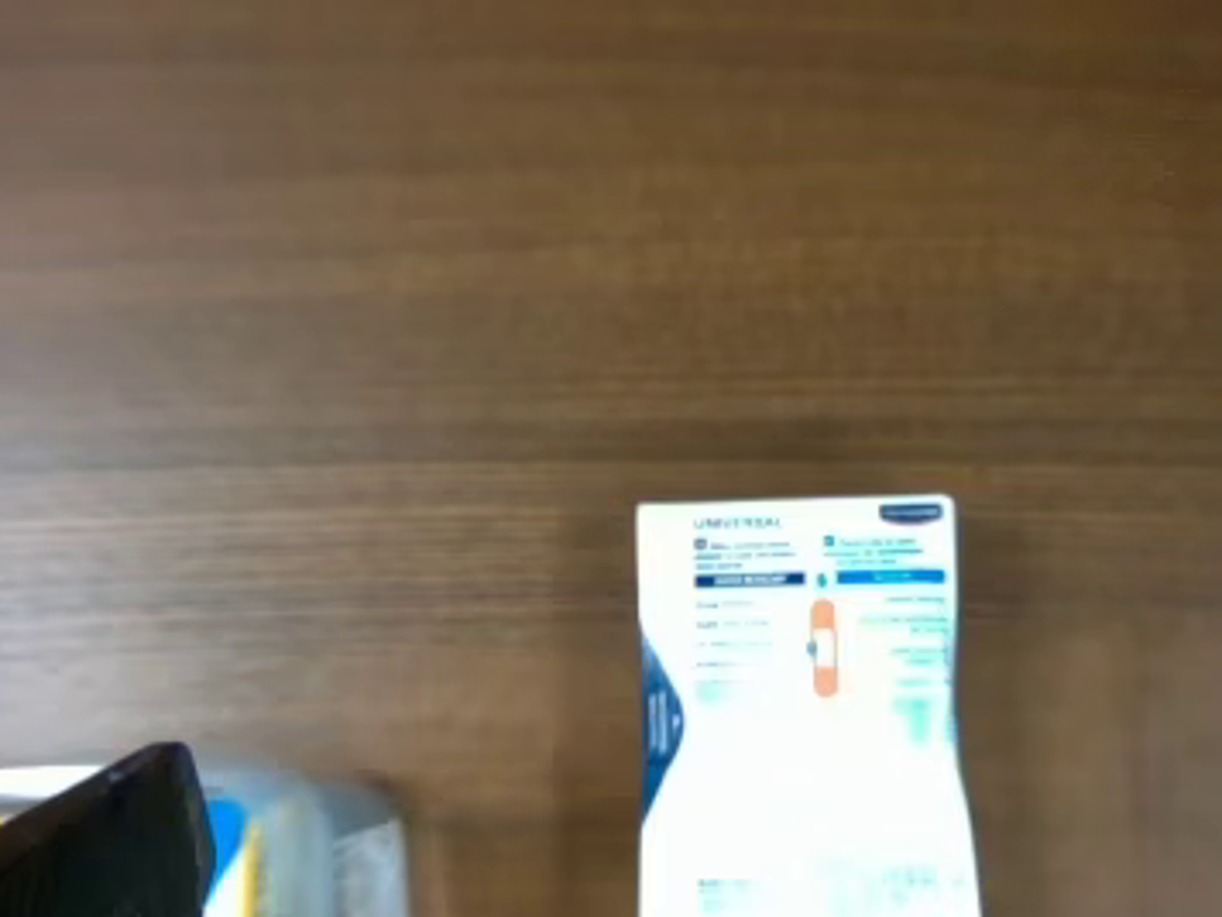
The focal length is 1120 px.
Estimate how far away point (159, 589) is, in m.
0.311
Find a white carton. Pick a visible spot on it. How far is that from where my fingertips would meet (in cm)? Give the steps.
Where the fingertips would meet: at (759, 804), depth ≈ 9.5 cm
White carton: at (808, 812), depth ≈ 26.1 cm
Forward = object depth - fingertip depth = 26.1 - 9.5 = 16.6 cm
Right of the fingertips ≈ 1.1 cm
Down from the fingertips ≈ 6.3 cm
Total distance = √(forward² + right² + down²) = √(16.6² + 1.1² + 6.3²) = 17.8 cm
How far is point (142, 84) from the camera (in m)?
0.355
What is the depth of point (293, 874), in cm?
23.5
